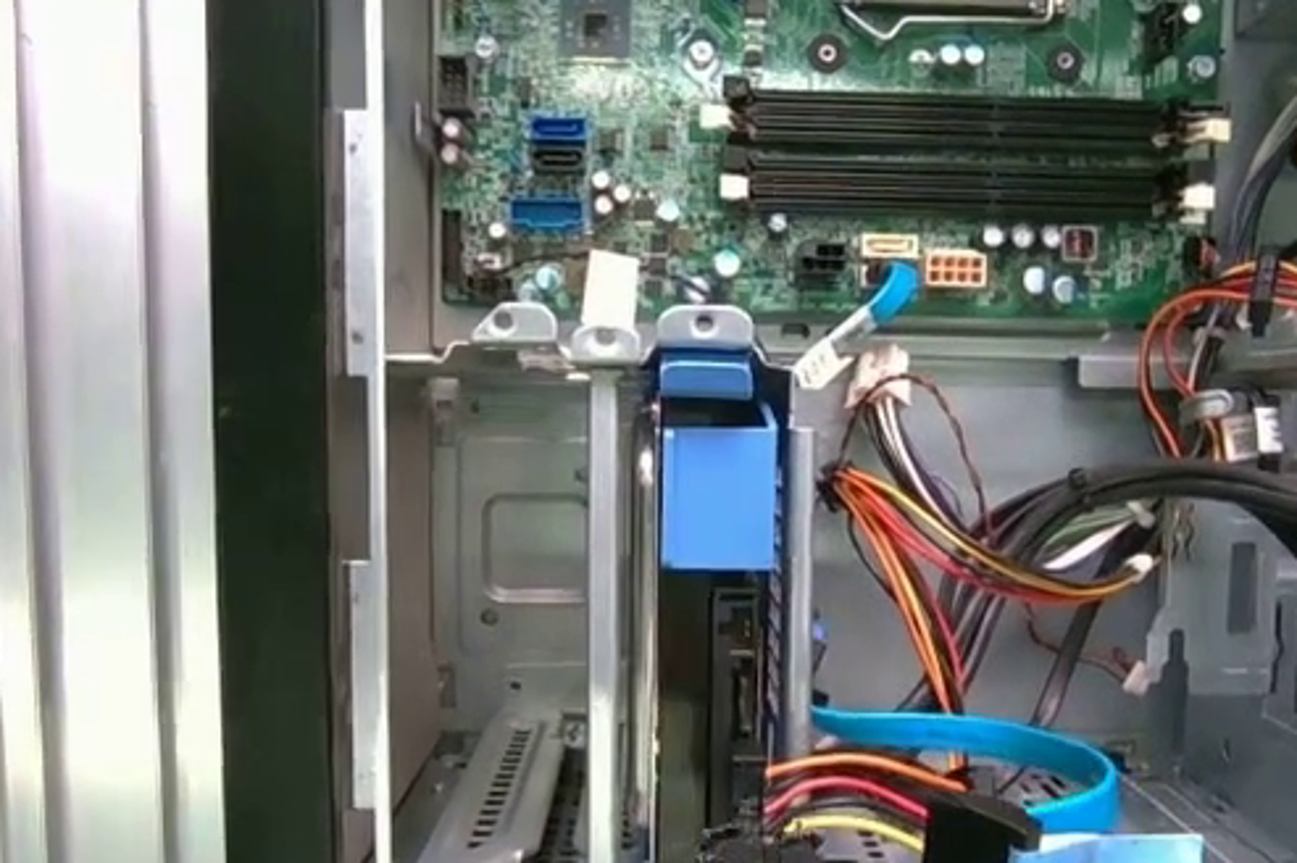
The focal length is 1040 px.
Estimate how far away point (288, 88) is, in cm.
16.8
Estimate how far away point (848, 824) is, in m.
0.20
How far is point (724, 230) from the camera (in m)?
0.33
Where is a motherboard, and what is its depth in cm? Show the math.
Location: (774, 69)
Edge pixels: (435, 81), (1216, 81)
Size in pixels = 1216 - 435 = 781 px
Actual size ≈ 24.5 cm
Depth = focal length × actual size / size in pixels = 1040 × 24.5 / 781 = 32.6 cm
